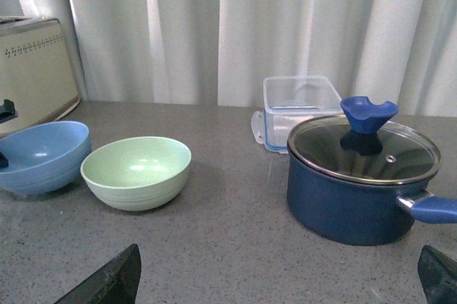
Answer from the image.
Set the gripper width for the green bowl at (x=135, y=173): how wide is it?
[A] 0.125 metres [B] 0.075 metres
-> A
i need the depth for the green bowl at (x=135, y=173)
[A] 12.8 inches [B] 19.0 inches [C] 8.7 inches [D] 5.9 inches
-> B
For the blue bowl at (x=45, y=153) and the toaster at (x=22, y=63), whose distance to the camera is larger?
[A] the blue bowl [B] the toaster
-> B
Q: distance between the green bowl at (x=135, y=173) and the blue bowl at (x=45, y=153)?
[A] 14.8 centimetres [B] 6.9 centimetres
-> A
